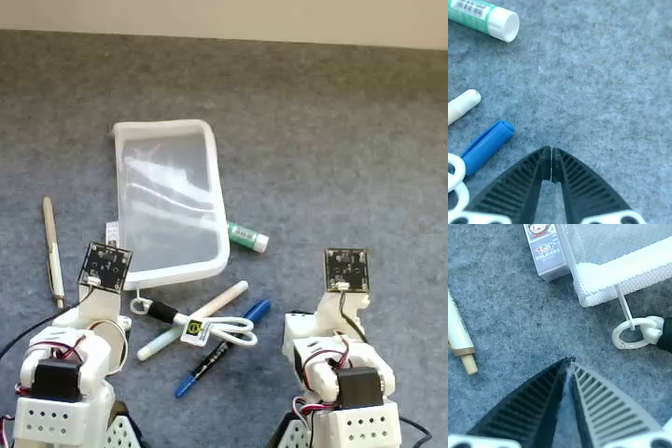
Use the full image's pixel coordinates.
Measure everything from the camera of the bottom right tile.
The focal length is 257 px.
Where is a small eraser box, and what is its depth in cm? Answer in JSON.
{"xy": [542, 236], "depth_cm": 13.1}
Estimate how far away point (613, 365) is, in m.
0.136
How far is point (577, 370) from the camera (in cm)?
12.4
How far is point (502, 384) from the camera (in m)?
0.144
